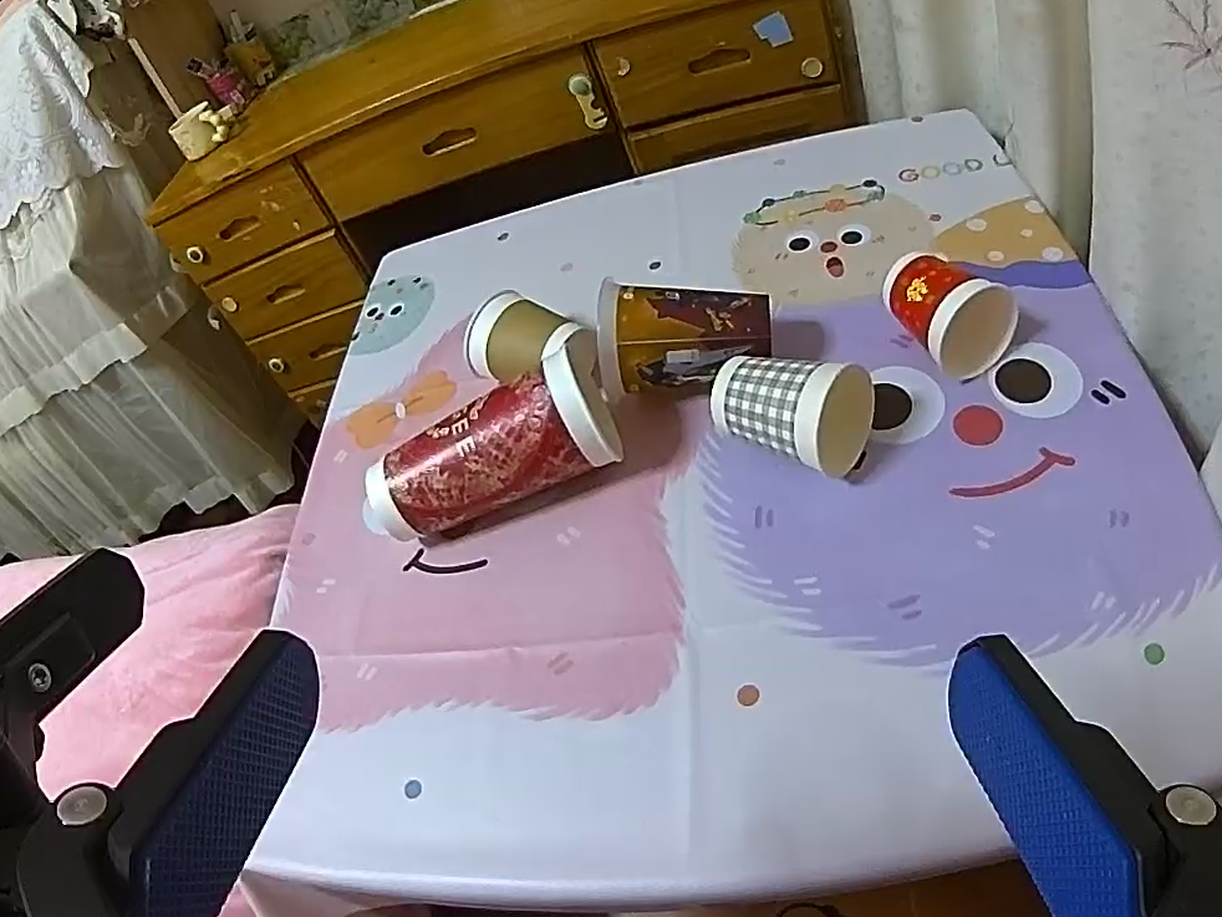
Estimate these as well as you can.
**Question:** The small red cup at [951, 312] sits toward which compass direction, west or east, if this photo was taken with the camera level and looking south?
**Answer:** west

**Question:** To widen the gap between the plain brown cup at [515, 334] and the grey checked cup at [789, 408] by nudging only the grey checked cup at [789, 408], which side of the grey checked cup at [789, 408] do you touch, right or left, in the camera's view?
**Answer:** left

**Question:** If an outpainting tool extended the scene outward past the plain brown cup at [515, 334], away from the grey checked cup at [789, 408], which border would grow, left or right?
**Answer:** left

